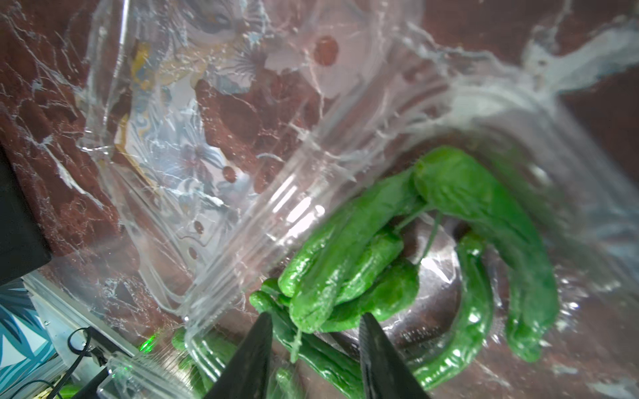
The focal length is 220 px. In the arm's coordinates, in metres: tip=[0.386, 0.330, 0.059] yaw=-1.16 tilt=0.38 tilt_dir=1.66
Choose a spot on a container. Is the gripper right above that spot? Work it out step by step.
Container: pixel (429, 96)
Spot straight below the gripper: (321, 309)
Offset right in the picture: about 0.034 m
Offset up in the picture: about 0.085 m
Picture right, in the arm's axes = (cos(yaw), sin(yaw)) = (cos(-1.16), sin(-1.16)) = (0.399, -0.917)
Picture up, in the arm's axes = (-sin(yaw), cos(yaw)) = (0.917, 0.399)
Move = offset right * picture right + offset up * picture up = 0.034 * (0.399, -0.917) + 0.085 * (0.917, 0.399) = (0.092, 0.003) m
Target = tip + move = (0.386, 0.330) + (0.092, 0.003) = (0.478, 0.333) m
Distance to move = sqrt(0.092^2 + 0.003^2) = 0.092 m
Lined up (within 0.02 m)? 0.092 >= 0.02, so no
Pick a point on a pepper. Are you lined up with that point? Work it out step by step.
Pepper: pixel (456, 185)
Spot straight below the gripper: (321, 309)
Offset right in the picture: about 0.044 m
Offset up in the picture: about 0.057 m
Picture right, in the arm's axes = (cos(yaw), sin(yaw)) = (cos(-1.16), sin(-1.16)) = (0.399, -0.917)
Picture up, in the arm's axes = (-sin(yaw), cos(yaw)) = (0.917, 0.399)
Move = offset right * picture right + offset up * picture up = 0.044 * (0.399, -0.917) + 0.057 * (0.917, 0.399) = (0.070, -0.018) m
Target = tip + move = (0.386, 0.330) + (0.070, -0.018) = (0.456, 0.312) m
Distance to move = sqrt(0.070^2 + (-0.018)^2) = 0.072 m
Lined up (within 0.02 m)? 0.072 >= 0.02, so no
